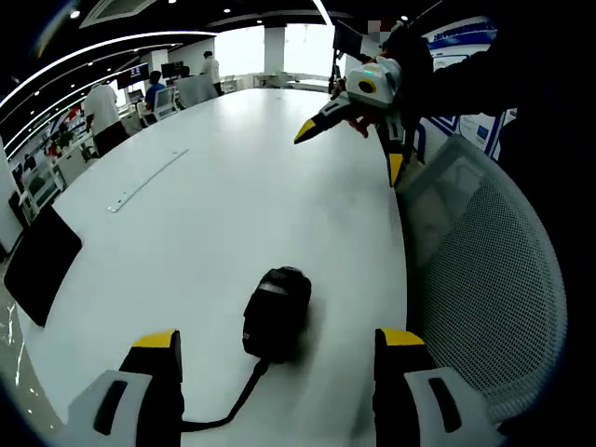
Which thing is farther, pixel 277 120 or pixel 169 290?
pixel 277 120

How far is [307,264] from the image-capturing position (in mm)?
263

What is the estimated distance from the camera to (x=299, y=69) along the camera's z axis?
3.702m

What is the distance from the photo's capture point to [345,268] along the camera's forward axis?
0.854ft

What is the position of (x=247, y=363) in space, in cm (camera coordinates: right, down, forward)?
(-4.3, 13.8, 17.8)

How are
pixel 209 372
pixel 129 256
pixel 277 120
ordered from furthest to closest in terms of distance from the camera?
1. pixel 277 120
2. pixel 129 256
3. pixel 209 372

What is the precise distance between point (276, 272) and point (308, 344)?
98mm

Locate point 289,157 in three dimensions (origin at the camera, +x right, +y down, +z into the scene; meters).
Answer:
(0.005, -0.188, 0.458)

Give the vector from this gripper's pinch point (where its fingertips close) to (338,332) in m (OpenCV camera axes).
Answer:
(0.055, 0.054, 0.087)

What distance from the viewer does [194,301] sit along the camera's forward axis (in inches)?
8.69

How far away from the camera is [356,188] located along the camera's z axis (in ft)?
1.260

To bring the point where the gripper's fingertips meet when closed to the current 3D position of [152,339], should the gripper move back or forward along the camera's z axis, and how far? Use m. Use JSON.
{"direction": "back", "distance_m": 0.041}

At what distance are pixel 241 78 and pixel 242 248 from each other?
19.296 feet

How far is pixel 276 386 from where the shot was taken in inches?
6.37

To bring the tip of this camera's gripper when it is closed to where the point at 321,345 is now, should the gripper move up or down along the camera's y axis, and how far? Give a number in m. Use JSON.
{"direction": "down", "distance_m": 0.064}

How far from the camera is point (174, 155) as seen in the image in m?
0.486

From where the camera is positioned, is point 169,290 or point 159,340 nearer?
point 159,340

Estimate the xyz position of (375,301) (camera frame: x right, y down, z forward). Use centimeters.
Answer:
(11.4, 8.6, 22.8)

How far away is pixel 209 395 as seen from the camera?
0.148 metres

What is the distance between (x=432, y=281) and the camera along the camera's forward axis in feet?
0.753

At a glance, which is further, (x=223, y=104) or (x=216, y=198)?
(x=223, y=104)

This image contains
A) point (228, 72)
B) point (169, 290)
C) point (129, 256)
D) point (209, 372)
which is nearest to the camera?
point (209, 372)

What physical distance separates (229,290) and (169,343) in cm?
16.1

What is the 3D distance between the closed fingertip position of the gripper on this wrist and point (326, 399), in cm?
12.6

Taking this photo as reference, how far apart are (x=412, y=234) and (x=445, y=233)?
0.080 meters

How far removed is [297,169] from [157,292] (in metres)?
0.360

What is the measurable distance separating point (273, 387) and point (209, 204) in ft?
1.003
